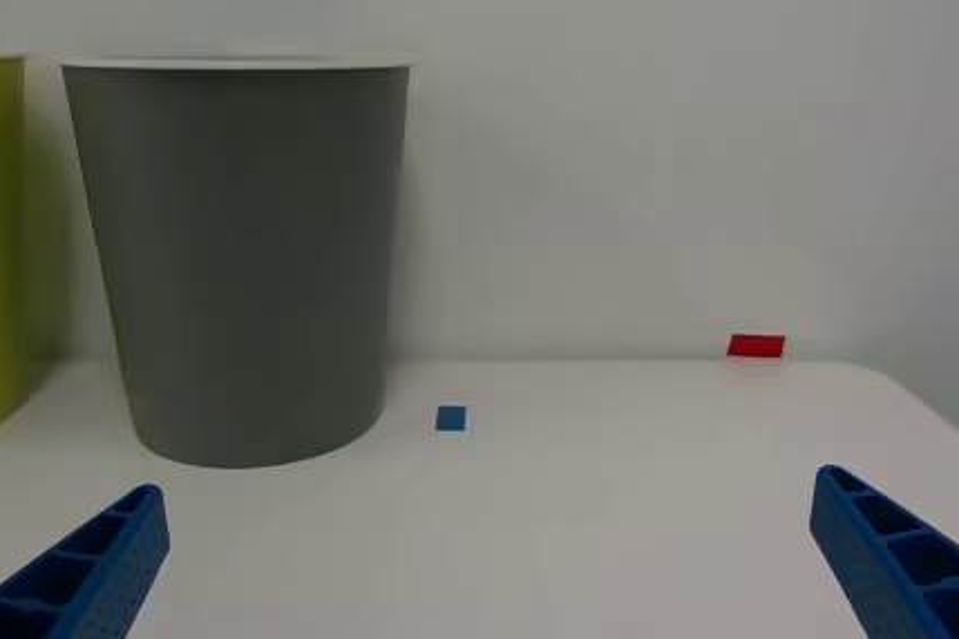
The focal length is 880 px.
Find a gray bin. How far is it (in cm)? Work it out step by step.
Position in the image: (238, 258)
Edges: (100, 263), (394, 252)
Apparent size = sqrt((394 - 100)^2 + (263 - 252)^2) = 294 px
Real size ≈ 17.0 cm
Depth = focal length * real size / apparent size = 880 * 17.0 / 294 = 50.9 cm
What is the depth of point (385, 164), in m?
0.512
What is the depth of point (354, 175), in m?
0.487
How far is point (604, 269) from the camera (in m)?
0.678
